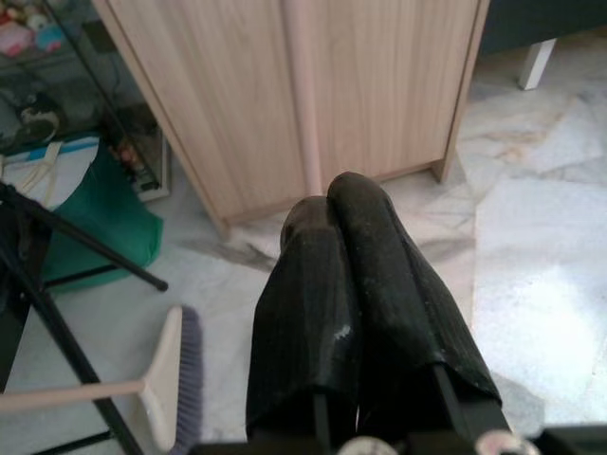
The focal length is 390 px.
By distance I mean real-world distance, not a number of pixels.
<question>How far do you reckon the spot at pixel [525, 96] is from the spot at pixel [44, 17]?</question>
<answer>Roughly 49.7 inches.</answer>
<question>How far do you reckon the spot at pixel [45, 209] is from the spot at pixel [15, 100]?</question>
<answer>Roughly 24.5 inches.</answer>
<question>How far do you reckon the spot at pixel [310, 163] is from the spot at pixel [542, 221]?</question>
<answer>Roughly 30.2 inches.</answer>
<question>Hey, which is nearer the camera, the spot at pixel [44, 17] or the spot at pixel [525, 96]?</question>
<answer>The spot at pixel [44, 17] is closer to the camera.</answer>
<question>Please tell me the depth of the spot at pixel [45, 209] as seen from the camera.</question>
<answer>Somewhere near 21.0 inches.</answer>
<question>which is nearer, the spot at pixel [15, 100] or the spot at pixel [310, 163]</question>
<answer>That's the spot at pixel [310, 163].</answer>
<question>At what distance from the camera does the spot at pixel [431, 172] appear?</question>
<answer>About 39.9 inches from the camera.</answer>
<question>What is the distance between the camera and the spot at pixel [542, 221]?</question>
<answer>That's 35.2 inches.</answer>
